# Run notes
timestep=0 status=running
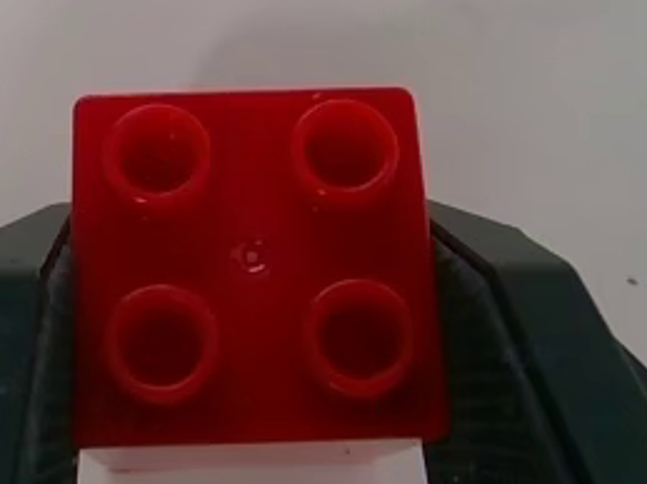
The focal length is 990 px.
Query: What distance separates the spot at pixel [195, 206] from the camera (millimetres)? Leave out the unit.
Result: 85
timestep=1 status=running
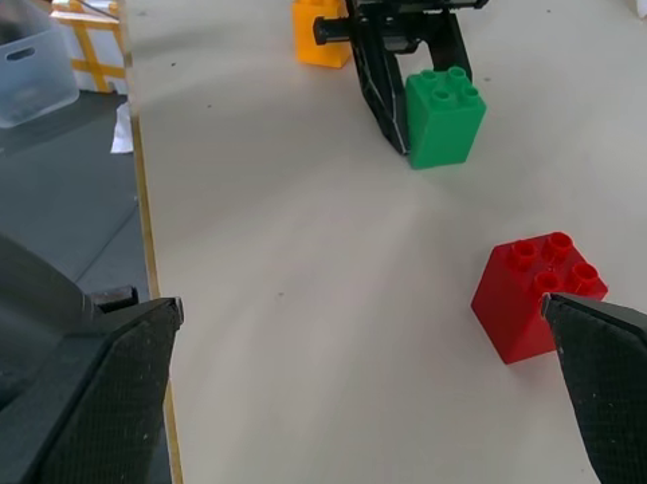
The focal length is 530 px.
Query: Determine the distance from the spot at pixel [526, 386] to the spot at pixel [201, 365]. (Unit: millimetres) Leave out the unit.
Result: 121
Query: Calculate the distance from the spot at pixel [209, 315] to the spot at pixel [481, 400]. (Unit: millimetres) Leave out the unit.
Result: 109
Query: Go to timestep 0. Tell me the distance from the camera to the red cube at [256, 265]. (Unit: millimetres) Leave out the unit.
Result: 84
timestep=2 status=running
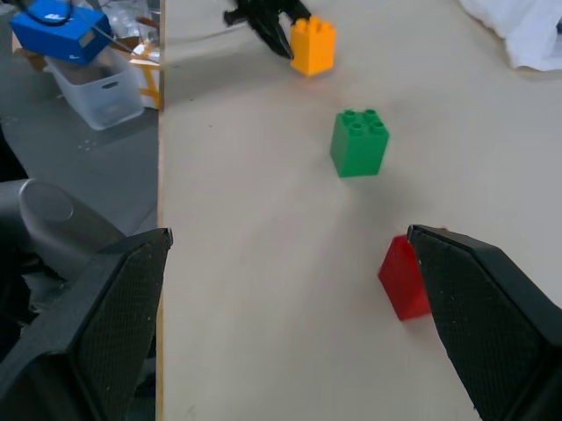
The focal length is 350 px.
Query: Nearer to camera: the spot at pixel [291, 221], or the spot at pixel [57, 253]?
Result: spot at pixel [291, 221]
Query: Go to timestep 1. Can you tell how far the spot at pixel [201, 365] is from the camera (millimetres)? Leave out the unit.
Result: 198
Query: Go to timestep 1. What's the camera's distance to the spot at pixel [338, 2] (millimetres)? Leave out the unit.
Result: 316
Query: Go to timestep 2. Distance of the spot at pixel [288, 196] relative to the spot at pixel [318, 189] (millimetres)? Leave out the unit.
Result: 23
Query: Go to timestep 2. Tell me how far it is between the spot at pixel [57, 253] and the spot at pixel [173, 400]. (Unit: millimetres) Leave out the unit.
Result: 301
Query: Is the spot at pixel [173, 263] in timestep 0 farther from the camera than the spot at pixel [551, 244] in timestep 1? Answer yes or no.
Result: no
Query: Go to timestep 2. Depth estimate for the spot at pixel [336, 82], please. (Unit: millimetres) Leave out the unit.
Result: 356
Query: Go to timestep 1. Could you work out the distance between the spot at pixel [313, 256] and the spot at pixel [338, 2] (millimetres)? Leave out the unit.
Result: 168
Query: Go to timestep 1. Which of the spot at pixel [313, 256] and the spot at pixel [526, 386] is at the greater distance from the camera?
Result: spot at pixel [313, 256]
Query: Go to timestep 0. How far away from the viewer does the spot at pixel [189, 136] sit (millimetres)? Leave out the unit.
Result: 85
